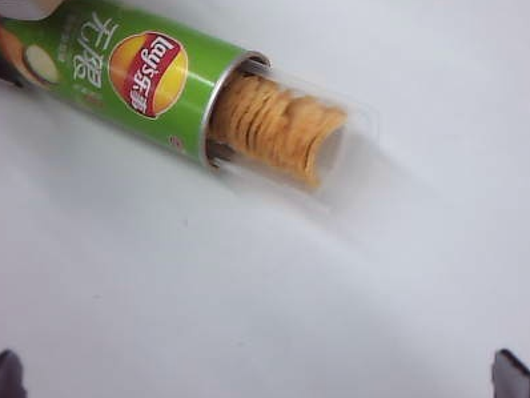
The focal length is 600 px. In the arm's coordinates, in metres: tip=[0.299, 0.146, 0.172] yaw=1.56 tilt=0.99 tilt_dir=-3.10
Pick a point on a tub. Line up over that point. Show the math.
Tub: pixel (133, 71)
Going straight down, the gripper lands at: (335, 394)
Offset right in the picture ≈ -0.100 m
Offset up in the picture ≈ 0.145 m
Picture right, in the arm's axes = (cos(yaw), sin(yaw)) = (cos(1.56), sin(1.56)) = (0.011, 1.000)
Picture up, in the arm's axes = (-sin(yaw), cos(yaw)) = (-1.000, 0.011)
Move = offset right × picture right + offset up × picture up = -0.100 × (0.011, 1.000) + 0.145 × (-1.000, 0.011) = (-0.146, -0.098) m
Goal = tip + move = (0.299, 0.146) + (-0.146, -0.098) = (0.153, 0.048) m
Distance to move = √((-0.146)² + (-0.098)²) = 0.176 m
Lined up before the move (within 0.02 m)? 0.176 ≥ 0.02, so no
